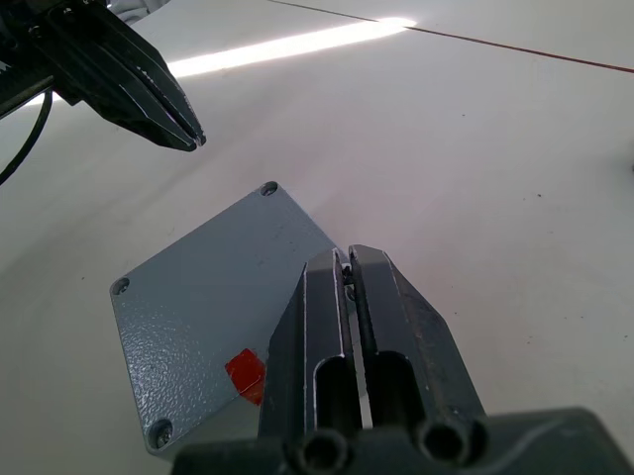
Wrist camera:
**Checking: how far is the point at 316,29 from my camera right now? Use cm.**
38.3

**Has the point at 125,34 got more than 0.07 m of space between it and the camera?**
Yes

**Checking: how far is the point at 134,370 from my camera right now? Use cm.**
11.4

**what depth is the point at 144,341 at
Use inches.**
4.6

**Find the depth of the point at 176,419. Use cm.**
10.3

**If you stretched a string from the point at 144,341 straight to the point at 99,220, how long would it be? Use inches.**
7.3

